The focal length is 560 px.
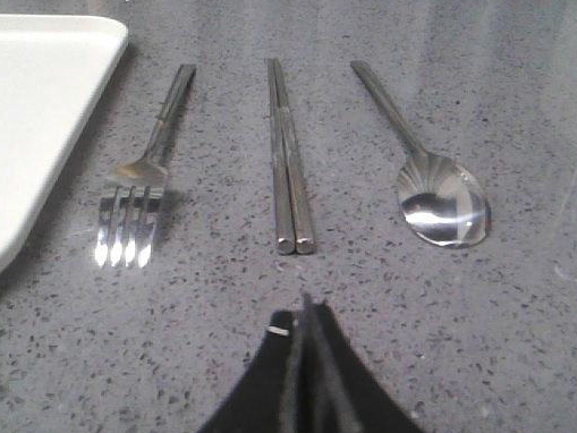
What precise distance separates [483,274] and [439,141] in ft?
0.32

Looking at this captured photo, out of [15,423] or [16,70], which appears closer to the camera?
[15,423]

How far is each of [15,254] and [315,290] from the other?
0.338 ft

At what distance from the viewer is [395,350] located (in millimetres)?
175

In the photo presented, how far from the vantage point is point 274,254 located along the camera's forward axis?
0.21m

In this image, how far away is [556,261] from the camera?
8.25 inches

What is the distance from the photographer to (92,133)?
0.916ft

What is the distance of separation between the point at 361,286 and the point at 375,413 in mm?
122

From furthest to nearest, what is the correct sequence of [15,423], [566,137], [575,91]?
[575,91] → [566,137] → [15,423]

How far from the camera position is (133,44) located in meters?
0.38

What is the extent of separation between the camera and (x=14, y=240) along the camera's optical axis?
191 mm

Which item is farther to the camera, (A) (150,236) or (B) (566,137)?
(B) (566,137)

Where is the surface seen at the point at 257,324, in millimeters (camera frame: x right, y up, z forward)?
(-10, -35, 182)

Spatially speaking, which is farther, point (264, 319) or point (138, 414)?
point (264, 319)

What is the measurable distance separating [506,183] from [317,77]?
13.9 cm

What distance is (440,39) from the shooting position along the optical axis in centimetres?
39.9

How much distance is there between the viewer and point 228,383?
0.16m

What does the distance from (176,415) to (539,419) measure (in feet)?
0.33

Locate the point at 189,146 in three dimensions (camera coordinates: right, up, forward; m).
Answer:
(-0.048, 0.034, 0.271)

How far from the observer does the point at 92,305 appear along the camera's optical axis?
188 millimetres

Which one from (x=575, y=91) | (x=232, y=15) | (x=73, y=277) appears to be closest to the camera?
(x=73, y=277)

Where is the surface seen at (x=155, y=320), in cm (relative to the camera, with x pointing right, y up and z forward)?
(-4.3, -3.4, 18.3)

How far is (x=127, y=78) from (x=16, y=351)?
202 mm
